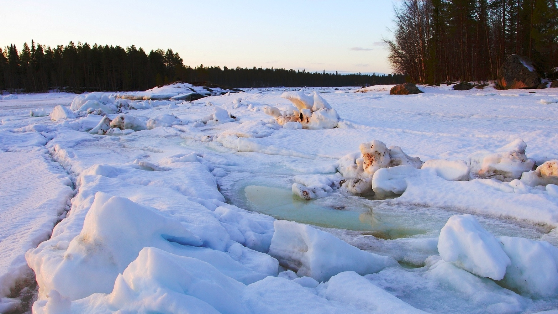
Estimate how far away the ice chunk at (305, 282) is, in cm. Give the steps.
Edge pixels: (291, 280), (319, 282)
Real size ≈ 24.0 cm
Size in the image = √((319 - 291)² + (282 - 280)²) = 28 px
Focal length ≈ 380 px
Distance from the camera = focal length · real size / size in the image = 380 · 24.0 / 28 = 325.7 cm
